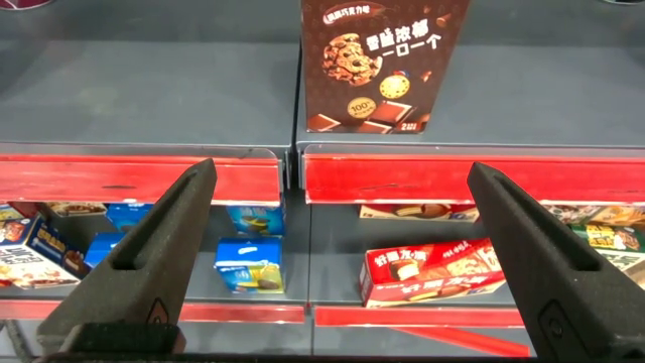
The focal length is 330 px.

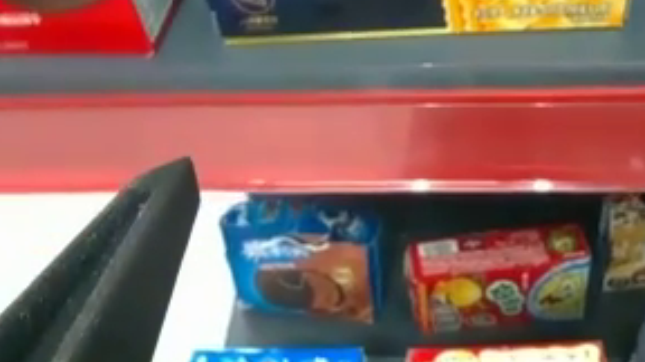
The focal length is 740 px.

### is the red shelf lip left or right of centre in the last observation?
right

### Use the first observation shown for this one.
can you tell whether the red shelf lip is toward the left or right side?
right

